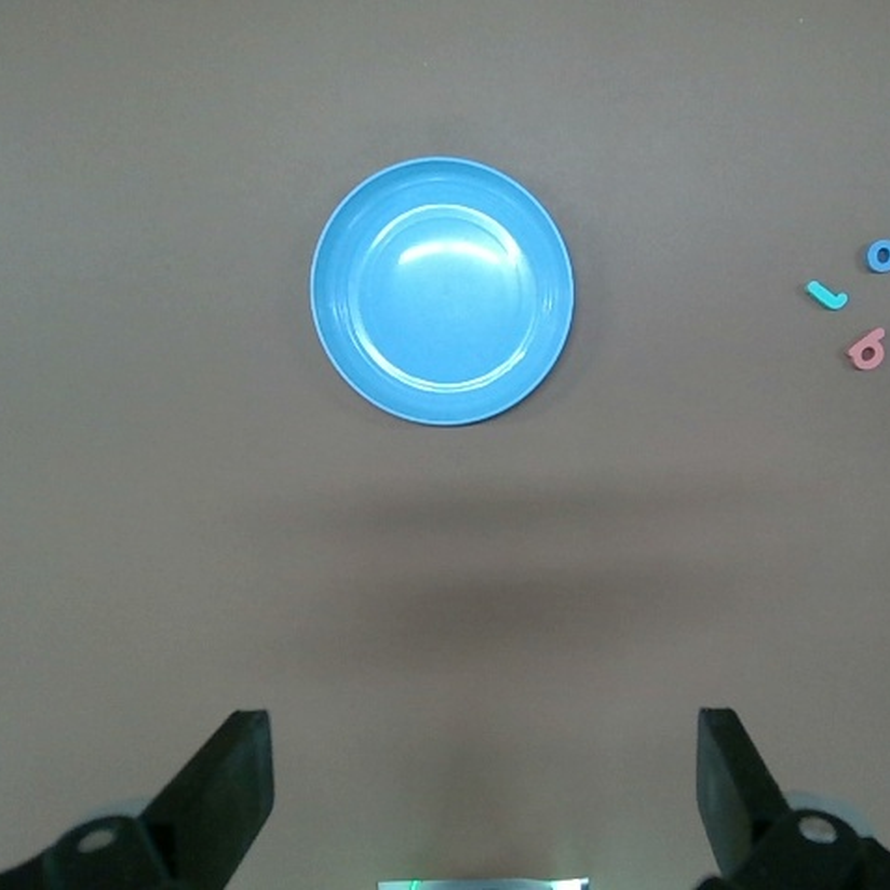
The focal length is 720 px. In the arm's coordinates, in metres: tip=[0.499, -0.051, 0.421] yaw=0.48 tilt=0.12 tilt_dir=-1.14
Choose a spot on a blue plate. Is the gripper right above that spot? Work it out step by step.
Blue plate: pixel (442, 270)
Spot straight below the gripper: (523, 417)
Error right in the image ≈ -0.061 m
Error up in the image ≈ 0.115 m
Image right, in the arm's axes = (cos(yaw), sin(yaw)) = (cos(0.48), sin(0.48)) = (0.887, 0.462)
Image up, in the arm's axes = (-sin(yaw), cos(yaw)) = (-0.462, 0.887)
Move = error right * image right + error up * image up = -0.061 * (0.887, 0.462) + 0.115 * (-0.462, 0.887) = (-0.107, 0.074) m
New position = tip + move = (0.499, -0.051) + (-0.107, 0.074) = (0.392, 0.023) m
Length of the move = sqrt((-0.107)^2 + 0.074^2) = 0.130 m
Lined up (within 0.02 m)? 0.130 >= 0.02, so no
